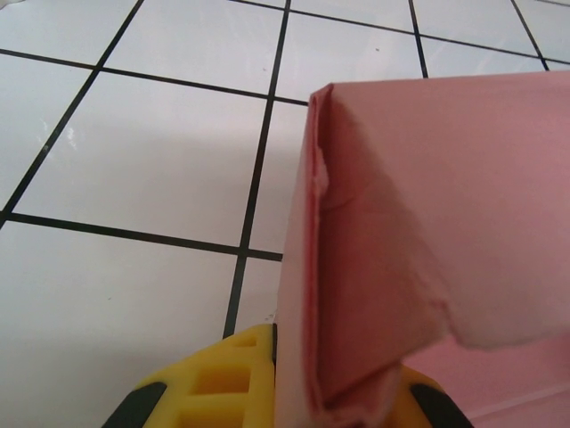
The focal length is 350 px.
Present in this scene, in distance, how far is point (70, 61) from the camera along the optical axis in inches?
7.81

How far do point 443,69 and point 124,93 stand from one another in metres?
0.21

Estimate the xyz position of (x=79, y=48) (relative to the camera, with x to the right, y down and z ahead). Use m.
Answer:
(-0.120, -0.098, 0.205)

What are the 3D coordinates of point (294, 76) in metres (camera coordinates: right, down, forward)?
(0.007, -0.086, 0.217)

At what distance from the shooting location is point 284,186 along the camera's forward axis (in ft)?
0.56

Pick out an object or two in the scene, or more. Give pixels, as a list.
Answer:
- pink folded wall [402, 223]

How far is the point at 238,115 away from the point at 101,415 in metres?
0.15

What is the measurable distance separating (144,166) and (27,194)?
0.05 meters

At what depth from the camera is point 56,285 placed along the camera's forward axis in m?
0.13

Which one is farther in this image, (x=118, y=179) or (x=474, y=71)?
(x=474, y=71)

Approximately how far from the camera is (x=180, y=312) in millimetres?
133

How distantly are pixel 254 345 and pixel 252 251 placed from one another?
0.236 feet

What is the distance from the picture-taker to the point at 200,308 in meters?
0.14

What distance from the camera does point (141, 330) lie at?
0.13m

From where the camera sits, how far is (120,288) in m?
0.14

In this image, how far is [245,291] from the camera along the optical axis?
14.1 centimetres

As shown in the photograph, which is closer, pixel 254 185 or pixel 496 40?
pixel 254 185

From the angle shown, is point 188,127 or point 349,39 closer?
point 188,127
